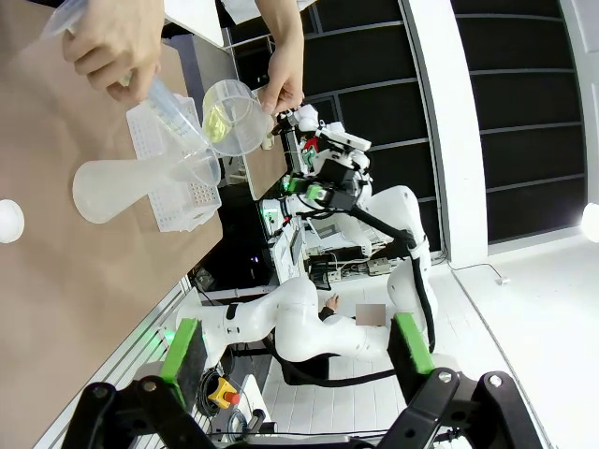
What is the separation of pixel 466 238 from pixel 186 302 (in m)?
4.768

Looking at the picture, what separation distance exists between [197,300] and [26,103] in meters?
0.776

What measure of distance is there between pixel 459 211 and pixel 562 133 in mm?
2308

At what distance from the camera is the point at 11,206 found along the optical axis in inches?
12.30

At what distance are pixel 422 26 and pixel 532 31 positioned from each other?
190.7cm

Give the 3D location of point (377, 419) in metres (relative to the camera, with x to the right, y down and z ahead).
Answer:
(0.698, 1.667, 2.612)

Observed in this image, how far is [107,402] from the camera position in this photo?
0.278 feet

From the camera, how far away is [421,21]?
3.940 meters

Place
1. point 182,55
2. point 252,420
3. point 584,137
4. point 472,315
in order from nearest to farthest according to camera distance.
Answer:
point 252,420 → point 182,55 → point 472,315 → point 584,137

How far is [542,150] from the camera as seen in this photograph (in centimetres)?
424.6

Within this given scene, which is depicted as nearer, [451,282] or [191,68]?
[191,68]

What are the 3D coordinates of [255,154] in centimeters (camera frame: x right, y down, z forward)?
(-25.7, -45.9, 200.7)

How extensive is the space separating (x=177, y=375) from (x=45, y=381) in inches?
15.05

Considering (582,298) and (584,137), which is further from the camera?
(584,137)

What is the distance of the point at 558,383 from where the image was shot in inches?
84.30

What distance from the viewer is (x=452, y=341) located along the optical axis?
3.273 metres

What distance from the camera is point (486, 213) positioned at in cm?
459.2

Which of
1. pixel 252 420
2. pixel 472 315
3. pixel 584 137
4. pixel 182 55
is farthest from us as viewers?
pixel 584 137

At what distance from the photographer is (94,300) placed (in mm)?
454

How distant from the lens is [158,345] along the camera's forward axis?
31.14 inches

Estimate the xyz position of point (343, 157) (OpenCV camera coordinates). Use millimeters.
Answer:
(86, -141, 643)

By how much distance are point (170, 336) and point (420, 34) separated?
15.930ft

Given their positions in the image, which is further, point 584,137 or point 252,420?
point 584,137
